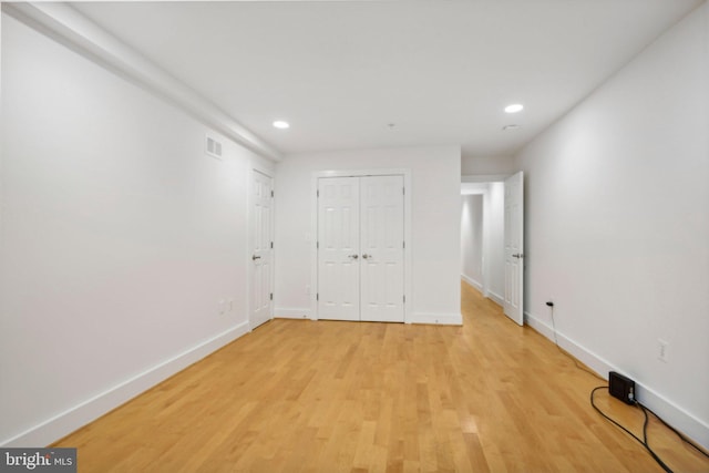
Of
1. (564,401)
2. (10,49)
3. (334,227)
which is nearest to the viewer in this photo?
(10,49)

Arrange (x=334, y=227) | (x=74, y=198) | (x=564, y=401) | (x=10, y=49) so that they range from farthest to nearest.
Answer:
1. (x=334, y=227)
2. (x=564, y=401)
3. (x=74, y=198)
4. (x=10, y=49)

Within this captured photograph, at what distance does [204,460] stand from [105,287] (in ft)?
4.35

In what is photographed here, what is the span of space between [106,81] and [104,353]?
190cm

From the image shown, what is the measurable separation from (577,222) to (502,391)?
186cm

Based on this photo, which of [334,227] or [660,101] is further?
[334,227]

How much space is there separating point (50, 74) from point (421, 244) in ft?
13.0

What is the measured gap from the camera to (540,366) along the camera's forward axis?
289cm

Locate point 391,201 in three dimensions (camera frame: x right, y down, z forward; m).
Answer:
(0.55, -0.52, 4.46)

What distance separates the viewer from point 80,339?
192cm

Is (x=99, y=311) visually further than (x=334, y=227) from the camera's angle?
No

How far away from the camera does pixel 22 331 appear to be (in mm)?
1635

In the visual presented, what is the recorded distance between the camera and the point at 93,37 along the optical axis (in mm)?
1881

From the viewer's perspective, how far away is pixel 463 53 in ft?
7.14

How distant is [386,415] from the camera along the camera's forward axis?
2.07 meters

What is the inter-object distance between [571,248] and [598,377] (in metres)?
1.23

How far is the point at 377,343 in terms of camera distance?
3.56m

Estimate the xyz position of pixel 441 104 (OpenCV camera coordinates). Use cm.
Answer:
(87, -131, 301)

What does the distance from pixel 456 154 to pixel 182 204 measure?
3.53 m

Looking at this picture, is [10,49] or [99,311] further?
[99,311]

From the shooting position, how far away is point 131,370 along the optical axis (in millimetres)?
2285

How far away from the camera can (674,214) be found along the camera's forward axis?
195cm

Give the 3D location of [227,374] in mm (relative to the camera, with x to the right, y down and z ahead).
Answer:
(-1145, 1250, 2725)
